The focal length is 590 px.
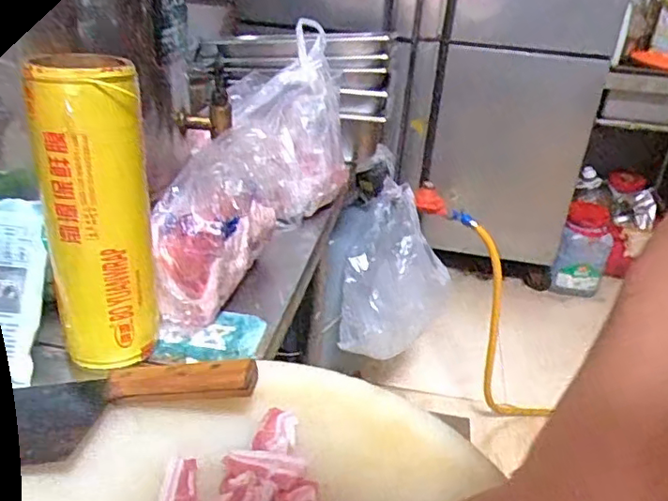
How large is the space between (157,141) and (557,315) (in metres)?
1.741

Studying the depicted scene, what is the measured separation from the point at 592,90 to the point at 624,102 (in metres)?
0.119

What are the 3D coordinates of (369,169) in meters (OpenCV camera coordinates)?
(0.079, -0.183, 1.329)

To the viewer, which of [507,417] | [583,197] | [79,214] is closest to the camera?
[79,214]

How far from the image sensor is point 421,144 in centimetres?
200.3

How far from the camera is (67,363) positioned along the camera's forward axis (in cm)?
55.1

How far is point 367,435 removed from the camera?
0.454 meters

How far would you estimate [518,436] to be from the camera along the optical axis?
1.572m

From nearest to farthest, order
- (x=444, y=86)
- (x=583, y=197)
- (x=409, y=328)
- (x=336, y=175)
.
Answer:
1. (x=336, y=175)
2. (x=409, y=328)
3. (x=444, y=86)
4. (x=583, y=197)

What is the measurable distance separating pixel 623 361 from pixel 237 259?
44.7cm

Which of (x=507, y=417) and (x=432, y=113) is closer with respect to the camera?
(x=507, y=417)

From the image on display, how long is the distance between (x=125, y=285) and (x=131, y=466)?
6.50 inches

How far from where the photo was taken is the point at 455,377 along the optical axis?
1.702m

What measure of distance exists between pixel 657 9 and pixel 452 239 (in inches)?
44.23

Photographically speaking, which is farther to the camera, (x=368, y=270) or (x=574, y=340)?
(x=574, y=340)

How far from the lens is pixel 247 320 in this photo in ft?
2.064

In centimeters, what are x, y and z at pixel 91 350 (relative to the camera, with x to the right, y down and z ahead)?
(-21.8, 9.0, 53.2)

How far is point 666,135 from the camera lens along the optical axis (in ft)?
7.288

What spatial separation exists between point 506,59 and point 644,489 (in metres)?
1.891

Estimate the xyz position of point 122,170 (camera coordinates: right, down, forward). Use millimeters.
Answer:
(-174, -66, 486)

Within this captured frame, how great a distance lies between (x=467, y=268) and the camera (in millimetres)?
2250

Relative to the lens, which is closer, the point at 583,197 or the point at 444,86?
the point at 444,86

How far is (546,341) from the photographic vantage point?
6.619 ft
